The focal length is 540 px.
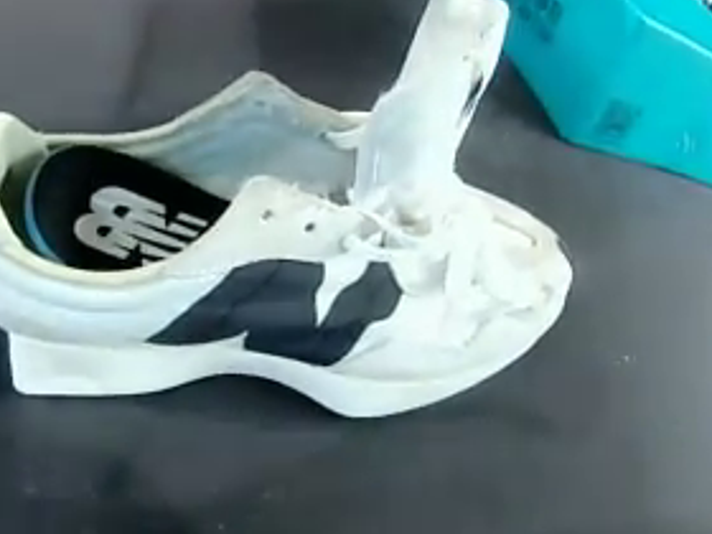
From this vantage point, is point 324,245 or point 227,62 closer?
point 324,245

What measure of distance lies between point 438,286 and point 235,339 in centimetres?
8.3

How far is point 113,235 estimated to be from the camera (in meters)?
0.19

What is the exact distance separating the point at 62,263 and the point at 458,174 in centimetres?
27.3

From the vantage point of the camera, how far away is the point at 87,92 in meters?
0.34

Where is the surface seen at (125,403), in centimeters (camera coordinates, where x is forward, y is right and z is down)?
(22.0, -10.4, 6.0)

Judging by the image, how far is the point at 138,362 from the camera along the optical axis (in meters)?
0.21

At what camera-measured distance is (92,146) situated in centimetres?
19.0

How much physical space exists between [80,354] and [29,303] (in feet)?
0.14

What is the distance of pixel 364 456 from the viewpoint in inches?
9.24

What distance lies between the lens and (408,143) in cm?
15.9

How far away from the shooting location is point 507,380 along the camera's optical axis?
0.28 m

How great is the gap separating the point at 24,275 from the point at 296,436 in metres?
0.14

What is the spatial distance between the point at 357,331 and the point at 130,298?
88mm

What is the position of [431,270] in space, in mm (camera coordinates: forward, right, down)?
(208, 29, 1)

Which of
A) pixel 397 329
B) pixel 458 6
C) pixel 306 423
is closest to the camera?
pixel 458 6

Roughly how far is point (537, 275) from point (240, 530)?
180mm

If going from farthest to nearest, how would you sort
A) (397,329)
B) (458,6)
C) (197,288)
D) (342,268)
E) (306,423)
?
(306,423), (397,329), (342,268), (197,288), (458,6)

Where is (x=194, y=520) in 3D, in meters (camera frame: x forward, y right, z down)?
(0.198, -0.065, 0.106)

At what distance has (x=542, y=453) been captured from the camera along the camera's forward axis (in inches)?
10.25

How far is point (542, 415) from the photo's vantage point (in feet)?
0.90

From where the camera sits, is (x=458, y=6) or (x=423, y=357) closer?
(x=458, y=6)

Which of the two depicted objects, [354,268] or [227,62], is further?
[227,62]
